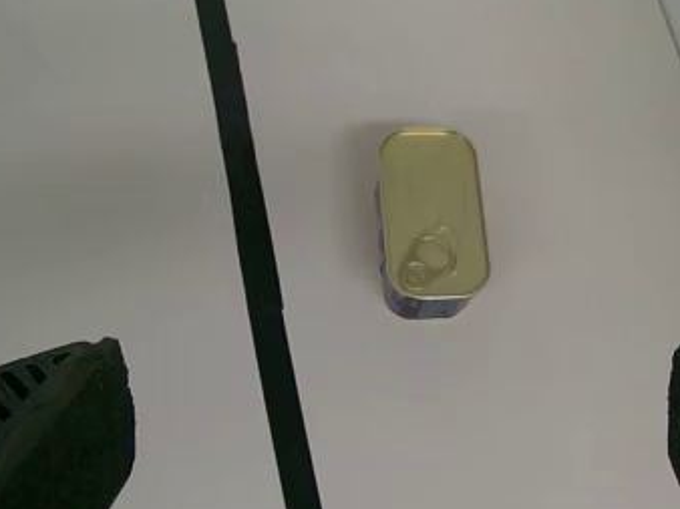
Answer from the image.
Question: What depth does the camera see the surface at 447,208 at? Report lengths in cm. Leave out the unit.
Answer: 43.4

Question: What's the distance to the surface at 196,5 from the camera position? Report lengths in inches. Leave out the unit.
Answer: 20.9

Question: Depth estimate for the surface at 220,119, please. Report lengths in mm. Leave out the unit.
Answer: 500

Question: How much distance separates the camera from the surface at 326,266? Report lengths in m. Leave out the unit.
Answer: 0.467

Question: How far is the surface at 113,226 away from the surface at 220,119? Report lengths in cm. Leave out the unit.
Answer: 9.1

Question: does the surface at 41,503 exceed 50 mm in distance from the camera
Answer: Yep.

